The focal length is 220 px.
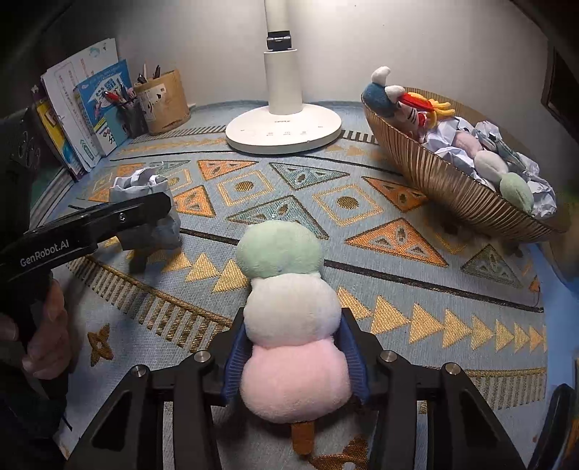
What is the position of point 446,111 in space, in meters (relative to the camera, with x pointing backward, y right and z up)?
(-0.136, 0.141, 0.133)

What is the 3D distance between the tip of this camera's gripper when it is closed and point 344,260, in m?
0.06

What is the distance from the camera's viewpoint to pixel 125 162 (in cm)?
29.6

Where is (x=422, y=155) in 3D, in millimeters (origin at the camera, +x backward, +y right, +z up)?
(-116, 85, 65)

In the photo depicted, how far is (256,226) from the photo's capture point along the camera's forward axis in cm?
12.6

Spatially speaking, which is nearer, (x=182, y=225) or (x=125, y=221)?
(x=125, y=221)

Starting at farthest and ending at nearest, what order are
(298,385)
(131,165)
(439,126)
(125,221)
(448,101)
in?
(131,165) > (448,101) > (439,126) > (125,221) > (298,385)

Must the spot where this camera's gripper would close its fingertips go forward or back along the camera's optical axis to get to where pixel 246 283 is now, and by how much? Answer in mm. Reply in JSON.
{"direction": "forward", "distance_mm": 19}

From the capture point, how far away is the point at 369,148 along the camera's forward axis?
23.9 centimetres

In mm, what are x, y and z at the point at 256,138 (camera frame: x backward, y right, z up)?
(-234, -42, 138)

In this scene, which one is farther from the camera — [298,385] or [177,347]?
[177,347]

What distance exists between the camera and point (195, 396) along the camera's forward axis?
0.182 ft

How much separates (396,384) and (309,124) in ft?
0.93

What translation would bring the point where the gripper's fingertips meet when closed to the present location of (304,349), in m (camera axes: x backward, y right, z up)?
(0.040, 0.004, -0.003)

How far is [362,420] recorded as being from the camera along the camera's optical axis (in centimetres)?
9.5

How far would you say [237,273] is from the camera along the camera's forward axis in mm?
154

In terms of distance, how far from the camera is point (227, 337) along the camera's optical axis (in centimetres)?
8.9

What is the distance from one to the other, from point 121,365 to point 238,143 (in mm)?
254

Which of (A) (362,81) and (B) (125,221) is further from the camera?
(A) (362,81)

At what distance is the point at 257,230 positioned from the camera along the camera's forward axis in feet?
0.40

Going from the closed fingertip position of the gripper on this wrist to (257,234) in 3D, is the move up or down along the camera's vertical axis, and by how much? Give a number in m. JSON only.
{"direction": "up", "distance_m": 0.049}

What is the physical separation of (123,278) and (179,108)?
35.3 cm

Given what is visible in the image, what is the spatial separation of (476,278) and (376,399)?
14.6cm

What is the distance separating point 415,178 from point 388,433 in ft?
0.54

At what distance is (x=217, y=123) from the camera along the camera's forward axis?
0.32 meters

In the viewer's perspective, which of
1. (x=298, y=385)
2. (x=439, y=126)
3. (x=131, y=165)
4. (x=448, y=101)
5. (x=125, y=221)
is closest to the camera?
(x=298, y=385)

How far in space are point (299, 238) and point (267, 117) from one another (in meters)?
0.24
